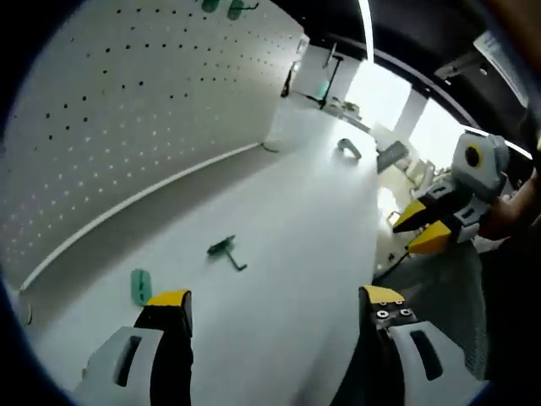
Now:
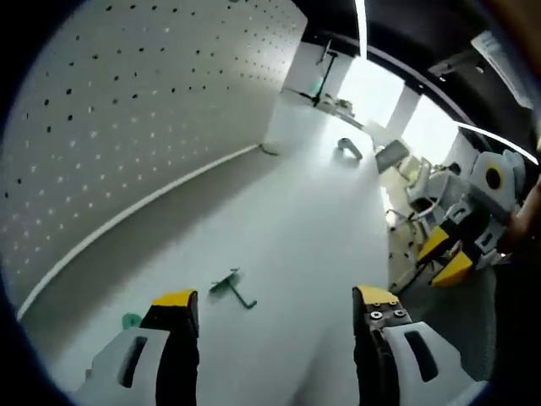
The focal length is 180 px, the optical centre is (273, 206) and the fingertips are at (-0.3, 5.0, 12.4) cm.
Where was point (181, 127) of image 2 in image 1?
[181, 126]
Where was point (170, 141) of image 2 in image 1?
[169, 139]
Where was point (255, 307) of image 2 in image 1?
[247, 271]
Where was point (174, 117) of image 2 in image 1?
[175, 117]
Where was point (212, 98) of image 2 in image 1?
[213, 99]
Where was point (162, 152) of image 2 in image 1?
[163, 148]
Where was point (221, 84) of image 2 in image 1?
[222, 85]
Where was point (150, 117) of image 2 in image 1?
[153, 118]
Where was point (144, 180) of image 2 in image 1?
[147, 172]
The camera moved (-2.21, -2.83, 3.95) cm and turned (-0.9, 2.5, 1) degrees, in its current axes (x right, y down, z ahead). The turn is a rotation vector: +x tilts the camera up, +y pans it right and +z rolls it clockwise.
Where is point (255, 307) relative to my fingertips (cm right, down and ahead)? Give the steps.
Match in image 1: (247, 271)
Lens distortion: too large to triangulate
Depth by eye ≈ 16.8 cm
Right of the camera ≈ -1.9 cm
Down from the camera ≈ 10.6 cm
Offset = (right, down, depth) − fingertips = (-1.9, 10.6, 16.8) − (-0.3, 5.0, 12.4) = (-1.6, 5.6, 4.4) cm
Would closing now pinch that exact spot? no
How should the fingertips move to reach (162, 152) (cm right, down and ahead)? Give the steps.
Match in image 1: (163, 148)
Lens distortion: too large to triangulate
Depth by eye ≈ 20.0 cm
Right of the camera ≈ -14.8 cm
Down from the camera ≈ -7.2 cm
Offset = (right, down, depth) − fingertips = (-14.8, -7.2, 20.0) − (-0.3, 5.0, 12.4) = (-14.5, -12.2, 7.6) cm
Would closing now pinch that exact spot? no
